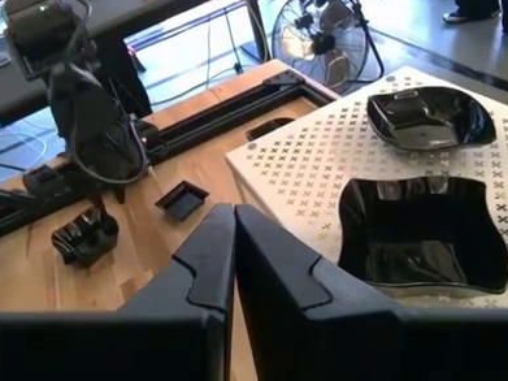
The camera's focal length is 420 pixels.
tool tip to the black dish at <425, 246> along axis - 14.3 cm
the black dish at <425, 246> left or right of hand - Right
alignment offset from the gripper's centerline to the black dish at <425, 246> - Right by 14.0 cm / down by 10.4 cm
